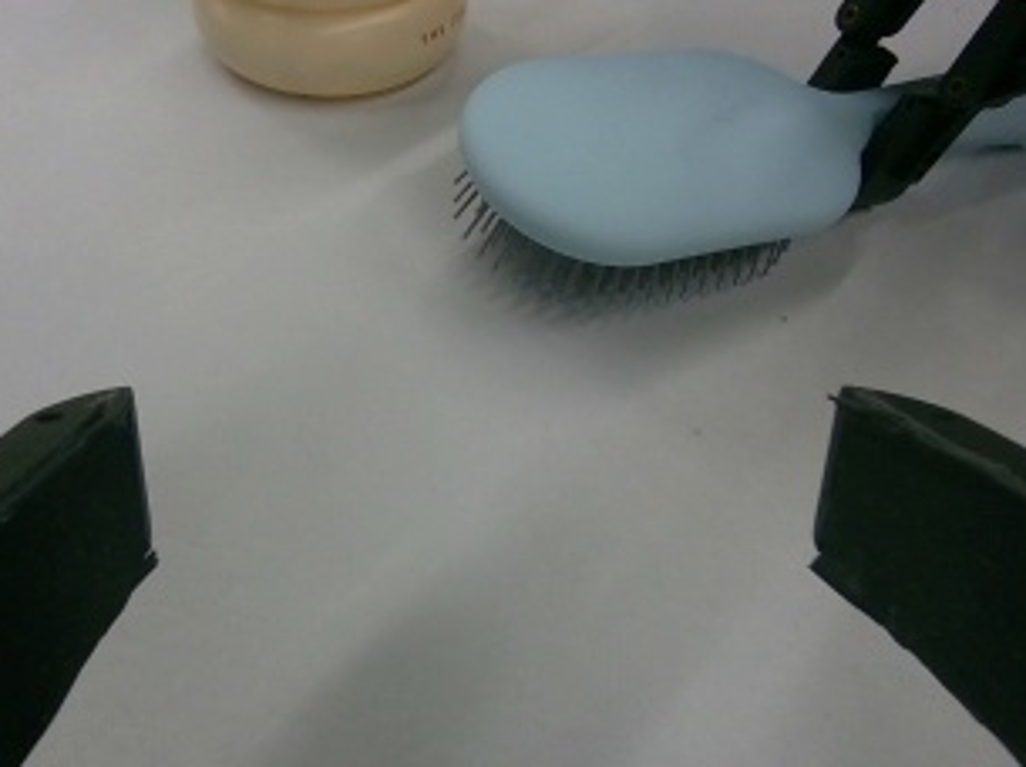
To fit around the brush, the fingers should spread 7.4 cm.
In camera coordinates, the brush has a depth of 18.9 cm.
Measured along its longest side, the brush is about 11.2 cm.
